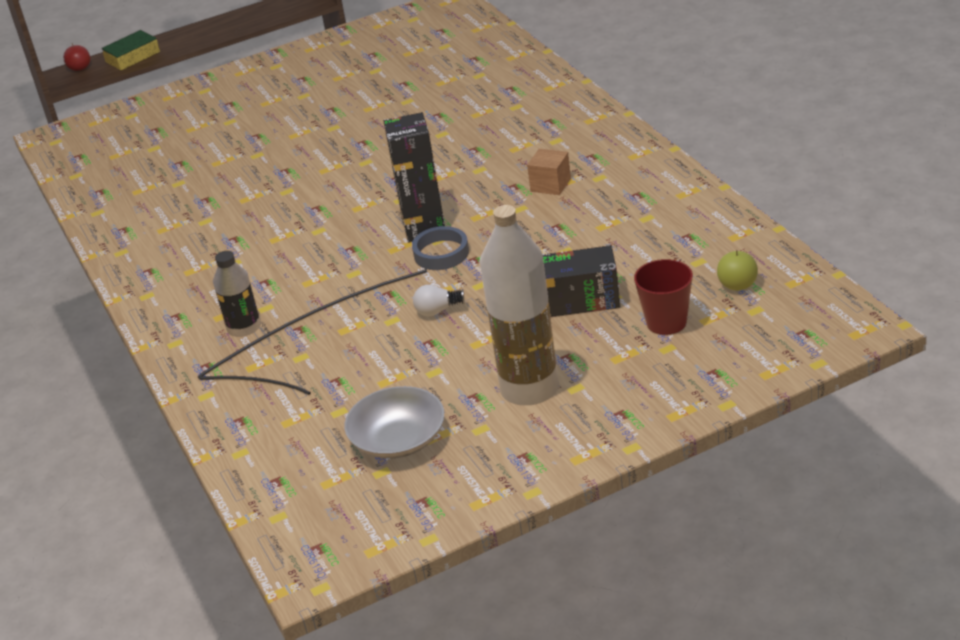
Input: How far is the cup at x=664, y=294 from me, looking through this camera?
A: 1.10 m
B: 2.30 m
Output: B
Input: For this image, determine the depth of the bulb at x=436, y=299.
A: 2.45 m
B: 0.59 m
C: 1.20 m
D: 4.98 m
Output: A
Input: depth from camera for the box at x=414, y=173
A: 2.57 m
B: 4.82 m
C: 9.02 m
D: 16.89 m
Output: A
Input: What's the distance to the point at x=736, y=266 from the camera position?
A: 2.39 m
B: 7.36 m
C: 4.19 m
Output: A
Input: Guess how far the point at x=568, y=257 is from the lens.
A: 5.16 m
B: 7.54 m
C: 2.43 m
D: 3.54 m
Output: C
